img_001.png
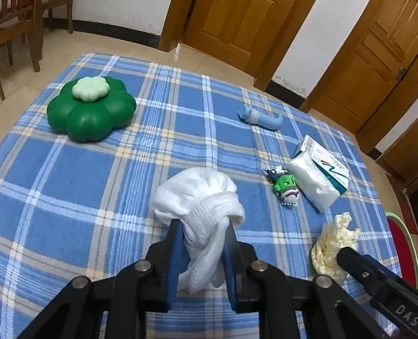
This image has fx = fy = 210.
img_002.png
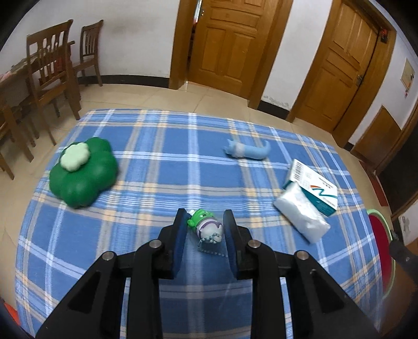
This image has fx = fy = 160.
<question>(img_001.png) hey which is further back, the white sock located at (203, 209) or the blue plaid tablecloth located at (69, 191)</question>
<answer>the blue plaid tablecloth</answer>
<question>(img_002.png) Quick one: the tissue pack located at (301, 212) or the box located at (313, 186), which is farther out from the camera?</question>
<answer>the box</answer>
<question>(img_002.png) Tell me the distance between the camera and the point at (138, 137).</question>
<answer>209 mm</answer>
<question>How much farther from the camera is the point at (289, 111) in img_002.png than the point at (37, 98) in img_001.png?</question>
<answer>1288 mm</answer>
